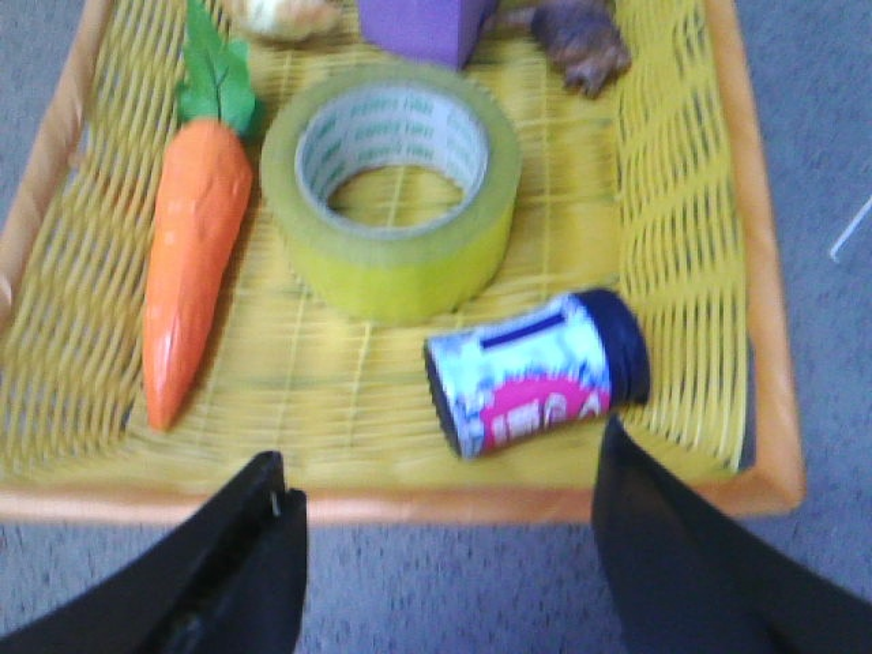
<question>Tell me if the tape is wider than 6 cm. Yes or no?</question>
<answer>yes</answer>
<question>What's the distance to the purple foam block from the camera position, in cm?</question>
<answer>34.6</answer>
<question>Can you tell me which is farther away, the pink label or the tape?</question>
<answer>tape</answer>
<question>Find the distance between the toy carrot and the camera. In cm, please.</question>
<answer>30.4</answer>
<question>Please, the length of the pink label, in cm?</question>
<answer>4.1</answer>
